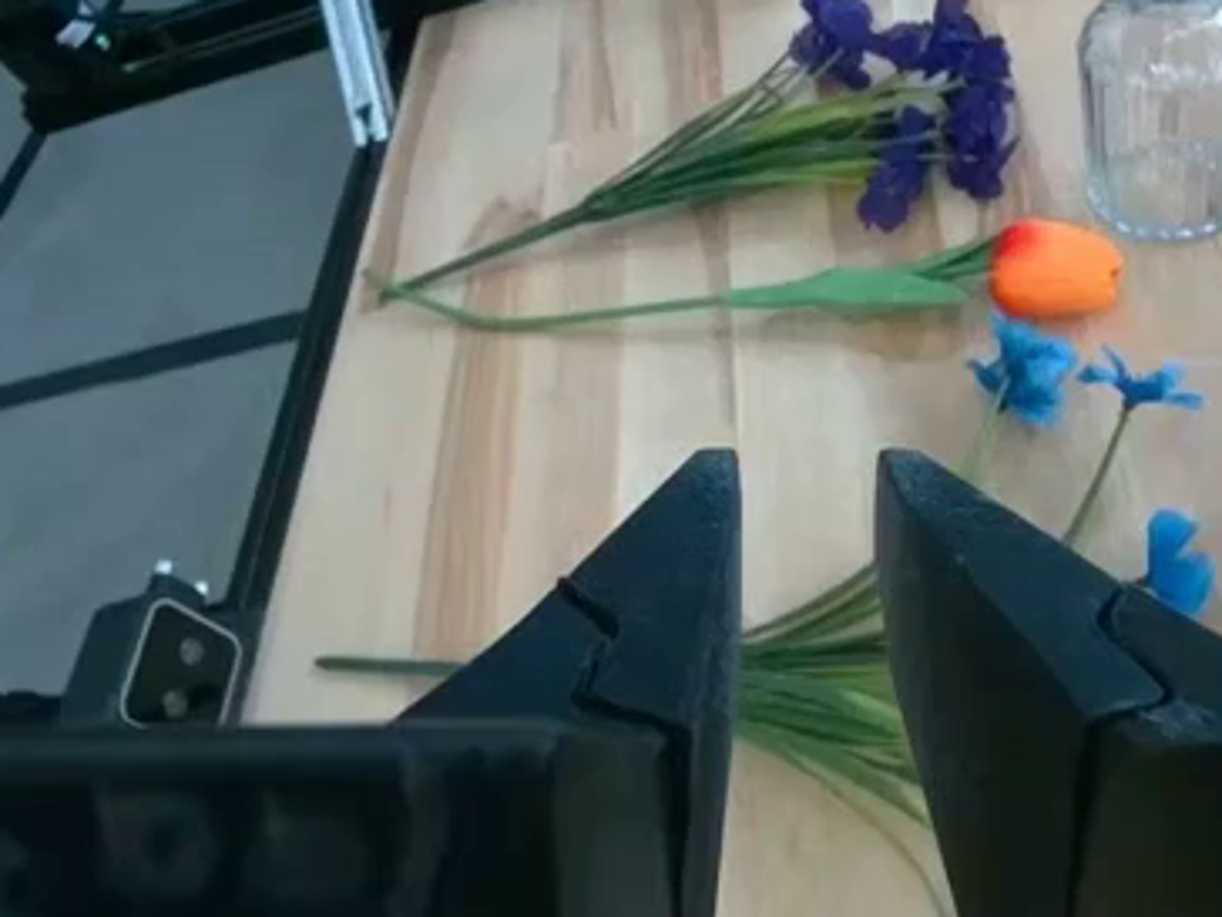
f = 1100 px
Query: open gripper how much for the orange bud at x=1055, y=263? Give it in millimeters. Format: JSON
Result: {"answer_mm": 43}
Query: Calculate the distance from the vase at x=1176, y=55 to the orange bud at x=1055, y=263. Give it in millimeters. Format: JSON
Result: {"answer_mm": 76}
Query: Where along the depth axis is the vase at x=1176, y=55, counting from the camera? Give it in millimeters. Format: JSON
Result: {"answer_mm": 340}
